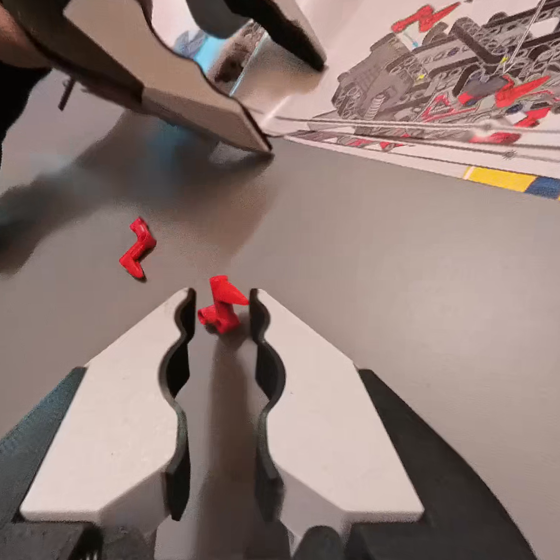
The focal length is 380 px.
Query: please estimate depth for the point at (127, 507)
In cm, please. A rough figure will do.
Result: That's 6 cm.
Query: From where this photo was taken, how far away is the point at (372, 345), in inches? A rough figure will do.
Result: 6 in.
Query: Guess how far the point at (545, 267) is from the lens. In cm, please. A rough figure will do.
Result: Its depth is about 13 cm.
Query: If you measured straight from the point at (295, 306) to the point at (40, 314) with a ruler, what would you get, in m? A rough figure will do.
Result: That's roughly 0.18 m.
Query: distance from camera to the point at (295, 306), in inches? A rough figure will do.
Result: Roughly 6 in from the viewpoint.
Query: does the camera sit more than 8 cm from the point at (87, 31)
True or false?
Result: true
